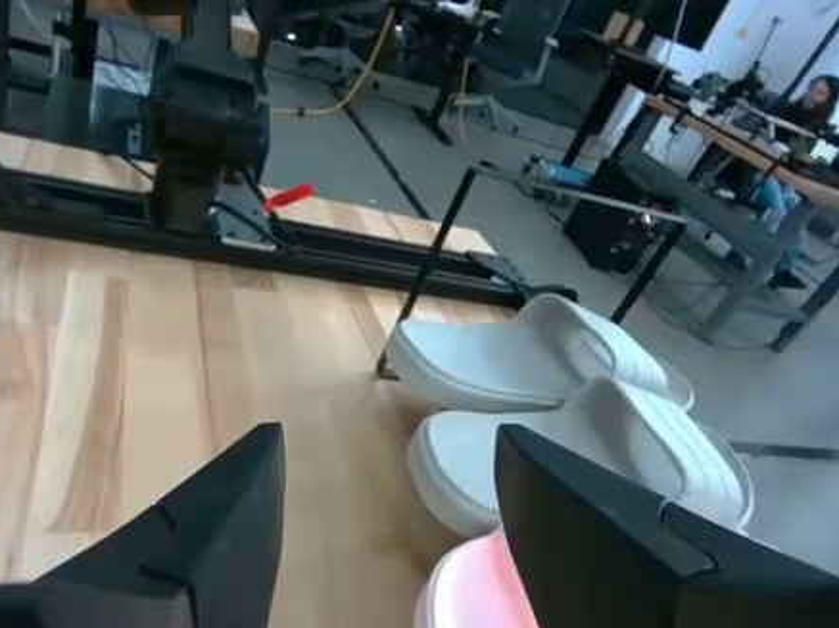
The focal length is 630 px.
[request] From the middle of the image, which direction, right or left, should a sideways sweep go so that it reaches the border having never met the grey slides at 561,356?
[reply] left
[request] Scanning this photo from top to bottom, which do you reach first, the pink slide at 482,615 or the grey slides at 561,356?
[reply] the grey slides
